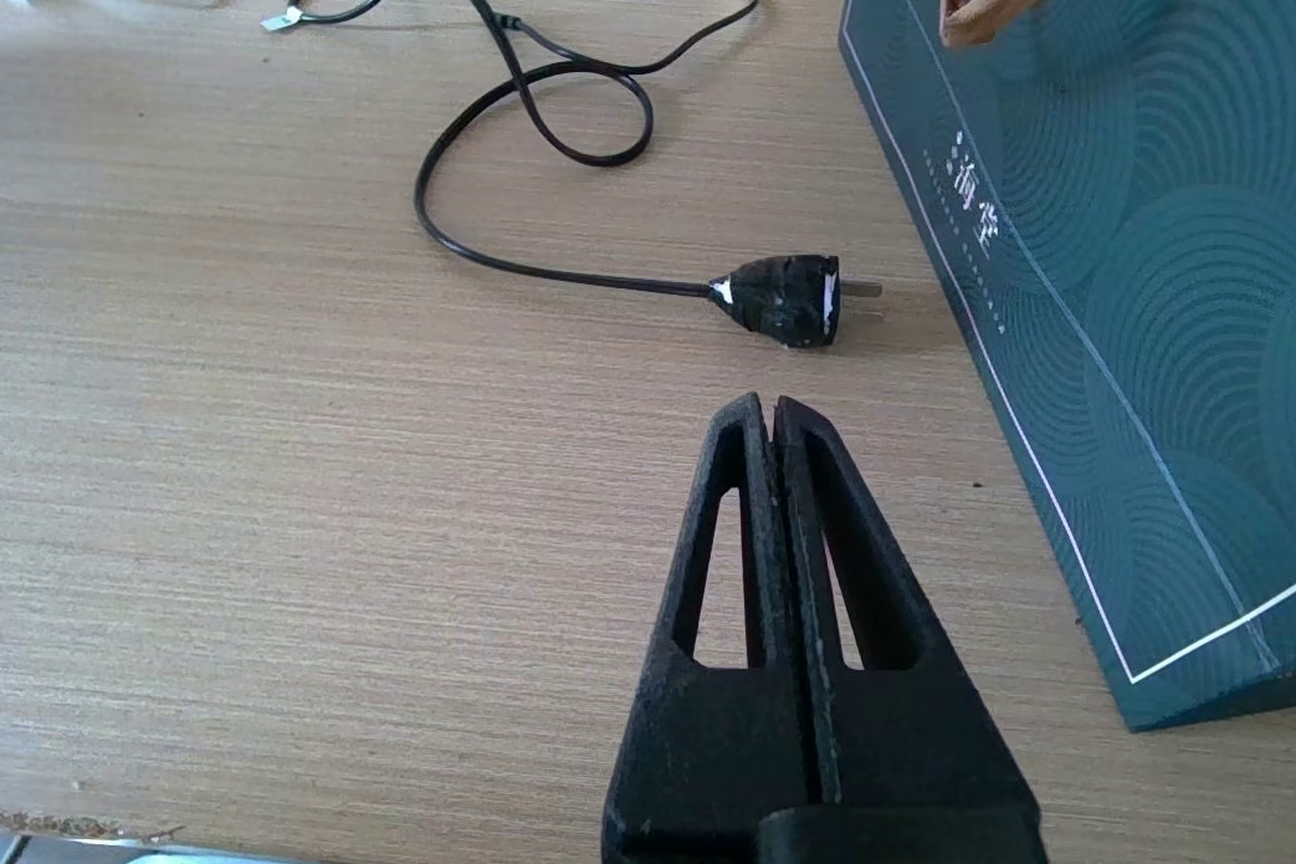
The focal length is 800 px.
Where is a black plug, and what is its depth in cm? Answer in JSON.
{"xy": [778, 294], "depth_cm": 25.8}
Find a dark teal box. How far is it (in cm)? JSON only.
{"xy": [1192, 169], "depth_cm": 15.9}
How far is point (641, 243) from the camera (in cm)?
30.0
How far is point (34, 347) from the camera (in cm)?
27.1
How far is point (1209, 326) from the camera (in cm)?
16.0
